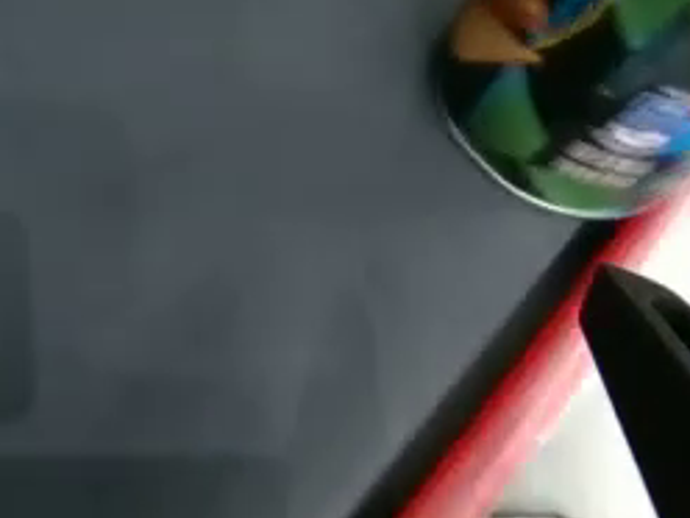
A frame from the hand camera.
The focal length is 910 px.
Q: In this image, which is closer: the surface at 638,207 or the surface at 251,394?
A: the surface at 251,394
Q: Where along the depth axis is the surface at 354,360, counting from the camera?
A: 18.6 centimeters
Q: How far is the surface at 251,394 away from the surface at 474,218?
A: 6.5 centimeters
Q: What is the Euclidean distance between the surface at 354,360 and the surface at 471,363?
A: 2.6 centimeters
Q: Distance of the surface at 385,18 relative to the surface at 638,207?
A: 7.0 centimeters
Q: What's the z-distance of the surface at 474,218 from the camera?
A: 20.8 centimeters
